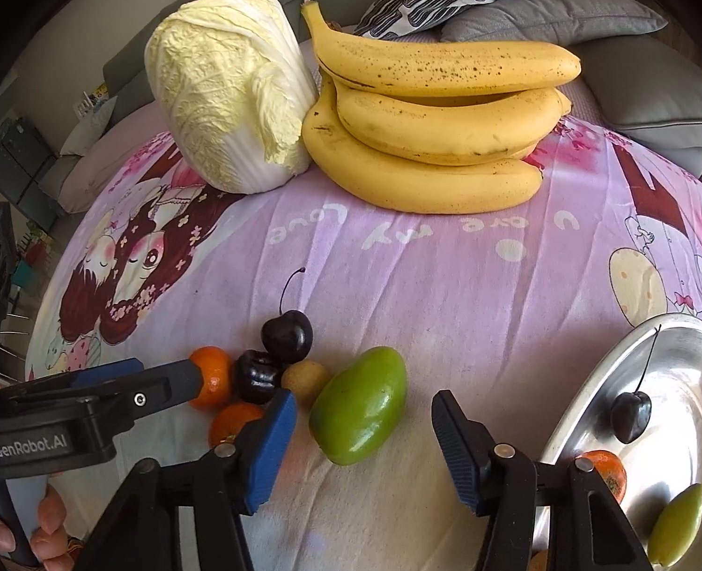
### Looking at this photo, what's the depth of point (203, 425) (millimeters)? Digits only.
146

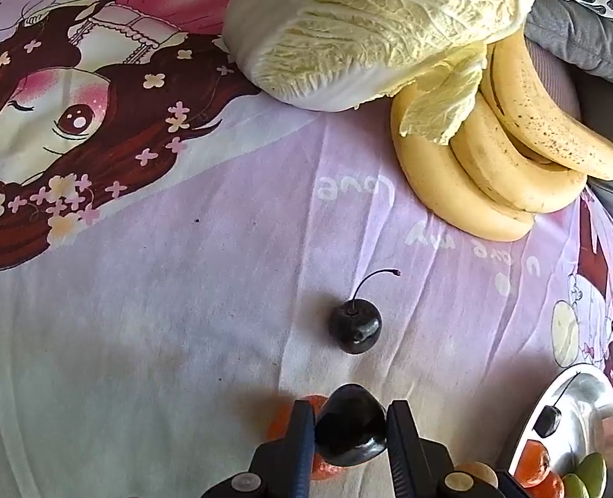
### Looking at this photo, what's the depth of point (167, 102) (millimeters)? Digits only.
193

